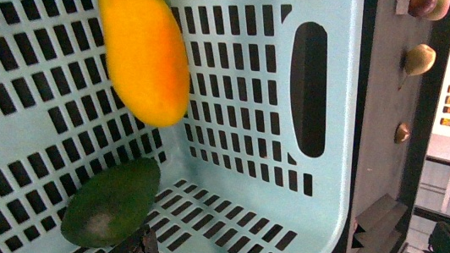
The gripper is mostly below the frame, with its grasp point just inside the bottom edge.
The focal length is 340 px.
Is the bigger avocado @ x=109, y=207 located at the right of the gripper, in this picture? No.
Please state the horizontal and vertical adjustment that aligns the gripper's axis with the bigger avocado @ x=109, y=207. Move the gripper 12.7 centimeters left and 9.1 centimeters down.
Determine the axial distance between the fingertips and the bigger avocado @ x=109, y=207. The bigger avocado @ x=109, y=207 is 14.2 centimeters ahead.
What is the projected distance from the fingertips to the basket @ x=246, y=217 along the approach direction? Still 18.5 centimeters.
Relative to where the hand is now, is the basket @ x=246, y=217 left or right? Going by the photo, left.
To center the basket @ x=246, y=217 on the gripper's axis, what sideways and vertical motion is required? To line the gripper up with the basket @ x=246, y=217 in its own frame, it should move 1.9 centimeters left and 13.4 centimeters down.
